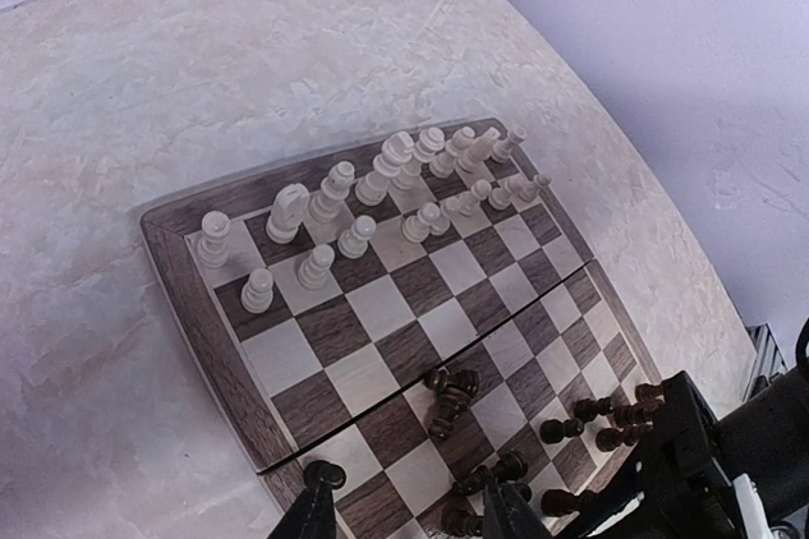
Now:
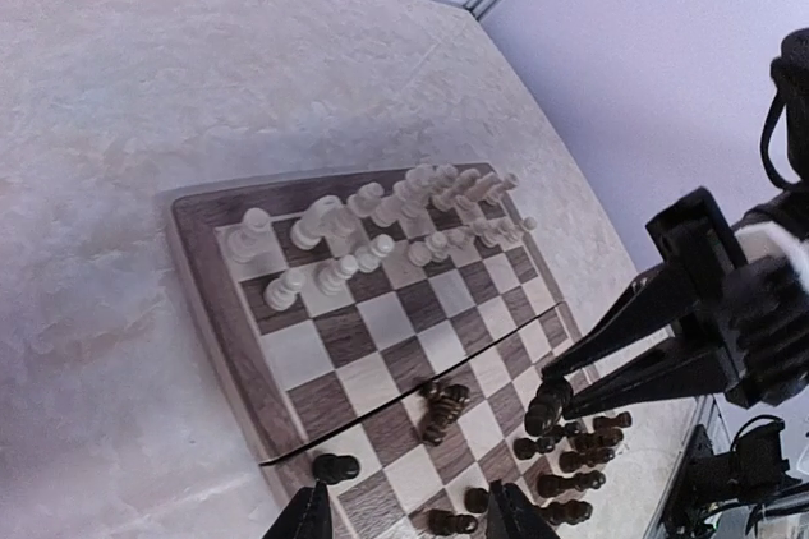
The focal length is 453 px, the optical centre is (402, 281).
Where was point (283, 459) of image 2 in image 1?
[272, 469]
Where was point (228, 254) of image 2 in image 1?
[199, 262]
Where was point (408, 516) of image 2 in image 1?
[416, 518]
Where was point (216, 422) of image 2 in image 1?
[209, 433]
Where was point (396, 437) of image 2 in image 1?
[398, 434]
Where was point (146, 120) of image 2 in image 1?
[117, 136]
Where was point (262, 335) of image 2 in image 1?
[241, 341]
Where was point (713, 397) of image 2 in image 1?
[774, 344]
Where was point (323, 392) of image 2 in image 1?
[312, 394]
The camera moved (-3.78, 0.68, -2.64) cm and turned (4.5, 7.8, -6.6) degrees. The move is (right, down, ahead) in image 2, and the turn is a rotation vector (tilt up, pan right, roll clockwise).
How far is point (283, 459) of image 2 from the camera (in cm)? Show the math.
In image 1: (272, 469)
Lens distortion: too large to triangulate
Estimated depth ≈ 20.0 cm
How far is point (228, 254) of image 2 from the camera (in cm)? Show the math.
In image 1: (199, 262)
Lens distortion: too large to triangulate
Estimated depth ≈ 22.2 cm
